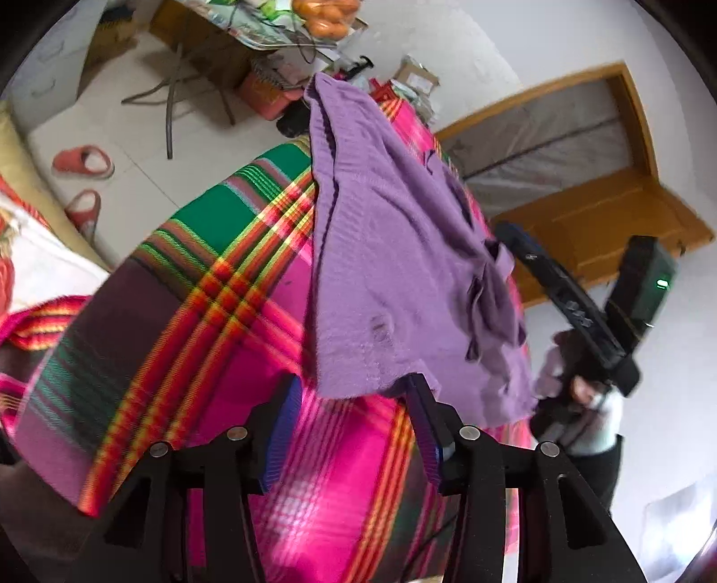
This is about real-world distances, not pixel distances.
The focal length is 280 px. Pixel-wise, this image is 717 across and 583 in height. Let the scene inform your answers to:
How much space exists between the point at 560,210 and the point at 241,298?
6.770ft

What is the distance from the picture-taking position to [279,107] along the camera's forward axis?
42.34 inches

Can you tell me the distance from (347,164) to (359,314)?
4.51 inches

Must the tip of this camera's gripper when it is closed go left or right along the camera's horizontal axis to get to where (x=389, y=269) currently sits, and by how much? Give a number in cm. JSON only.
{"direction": "right", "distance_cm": 2.2}

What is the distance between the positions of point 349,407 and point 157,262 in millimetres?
123

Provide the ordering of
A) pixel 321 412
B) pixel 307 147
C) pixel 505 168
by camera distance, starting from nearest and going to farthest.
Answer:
pixel 321 412 < pixel 307 147 < pixel 505 168

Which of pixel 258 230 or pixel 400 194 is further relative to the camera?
pixel 400 194

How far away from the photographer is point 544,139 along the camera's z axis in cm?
133.4

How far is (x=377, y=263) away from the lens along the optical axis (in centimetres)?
17.8

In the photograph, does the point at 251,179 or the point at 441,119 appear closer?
the point at 251,179

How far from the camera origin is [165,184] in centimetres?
70.7

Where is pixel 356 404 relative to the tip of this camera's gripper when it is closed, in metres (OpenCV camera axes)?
(0.000, 0.021, 0.023)

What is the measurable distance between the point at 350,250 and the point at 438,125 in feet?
5.42

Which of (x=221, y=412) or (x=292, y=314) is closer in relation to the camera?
(x=221, y=412)

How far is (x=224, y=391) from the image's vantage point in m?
0.10

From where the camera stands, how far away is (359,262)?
165 millimetres

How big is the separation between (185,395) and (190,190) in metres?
0.98

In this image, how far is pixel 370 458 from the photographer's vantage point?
0.15 metres

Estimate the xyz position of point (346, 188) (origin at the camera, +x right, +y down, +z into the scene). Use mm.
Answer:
(-7, -82, 177)

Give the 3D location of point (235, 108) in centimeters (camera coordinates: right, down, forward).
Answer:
(-59.5, -97.5, 99.4)

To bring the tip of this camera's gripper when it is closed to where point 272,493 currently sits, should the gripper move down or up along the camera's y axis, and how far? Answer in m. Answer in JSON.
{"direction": "down", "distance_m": 0.048}

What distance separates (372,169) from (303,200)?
7.2 cm

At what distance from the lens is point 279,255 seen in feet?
0.46

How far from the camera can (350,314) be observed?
0.493 feet

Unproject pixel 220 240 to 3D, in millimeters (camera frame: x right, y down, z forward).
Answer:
(-64, -32, 117)

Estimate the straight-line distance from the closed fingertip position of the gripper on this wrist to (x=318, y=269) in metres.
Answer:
0.06

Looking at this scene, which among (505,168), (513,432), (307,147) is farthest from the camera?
(505,168)
